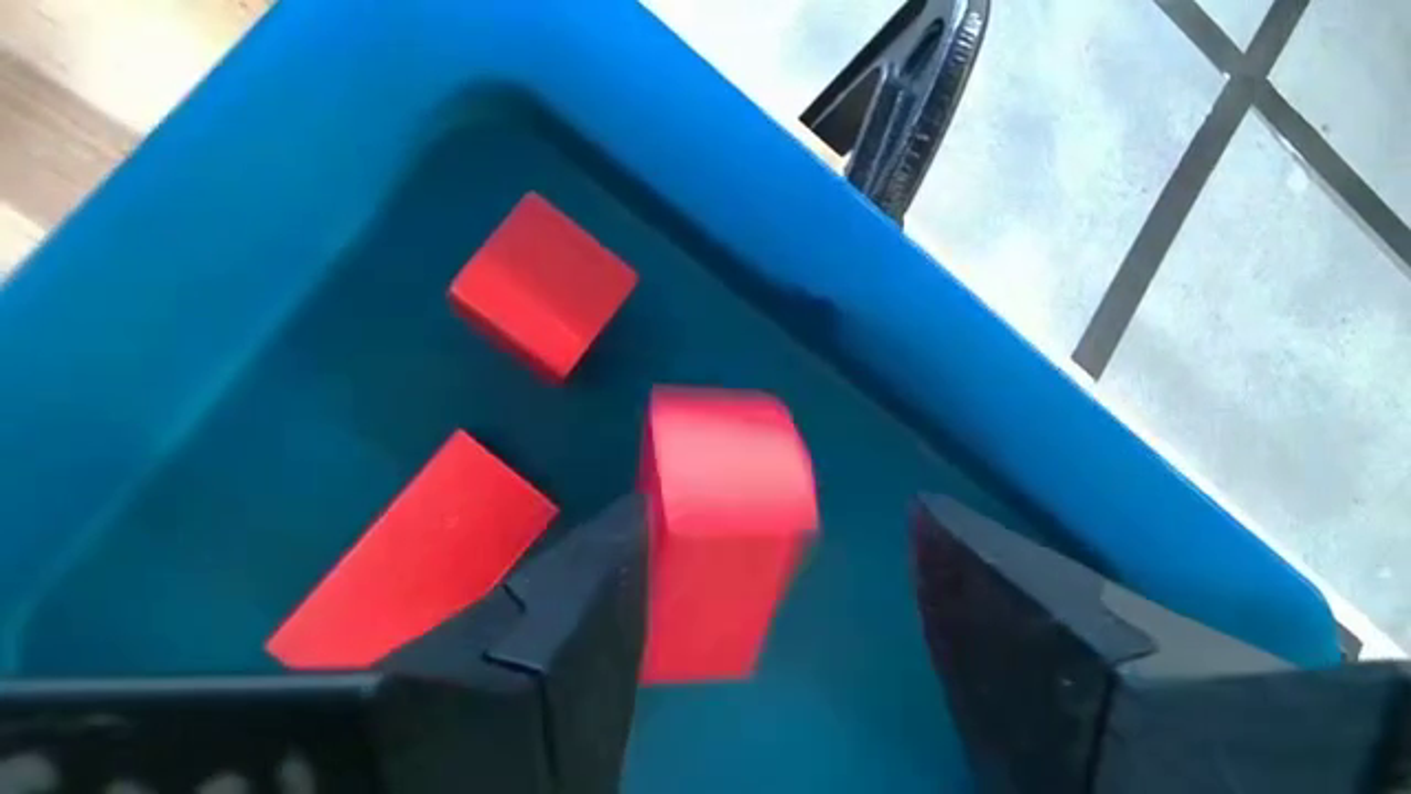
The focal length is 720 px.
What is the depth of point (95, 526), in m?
0.154
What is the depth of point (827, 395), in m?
0.208
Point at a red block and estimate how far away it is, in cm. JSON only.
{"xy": [541, 287], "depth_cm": 15.8}
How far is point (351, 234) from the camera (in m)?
0.171
